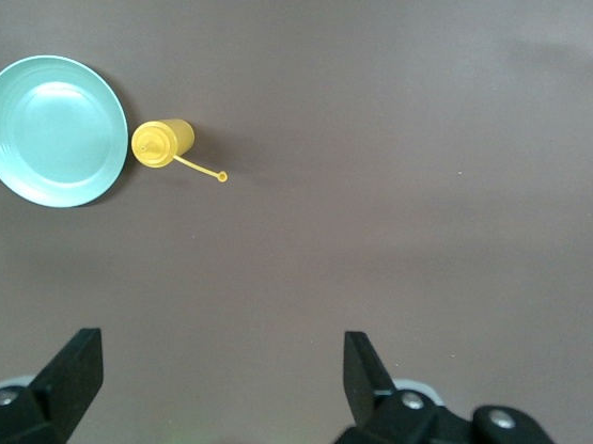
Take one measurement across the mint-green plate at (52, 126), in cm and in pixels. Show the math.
Actual size: about 19.6 cm
Edge pixels: (53, 57), (53, 206)
Size in the image = 206 - 57 = 149 px
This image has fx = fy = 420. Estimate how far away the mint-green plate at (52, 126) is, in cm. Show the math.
Depth = focal length * actual size / size in the image = 420 * 19.6 / 149 = 55.2 cm
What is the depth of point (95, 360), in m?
0.144
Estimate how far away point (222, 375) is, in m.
0.634
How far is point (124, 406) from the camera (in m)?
0.650
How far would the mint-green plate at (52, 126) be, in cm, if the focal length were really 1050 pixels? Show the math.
Depth = focal length * actual size / size in the image = 1050 * 19.6 / 149 = 138.1 cm
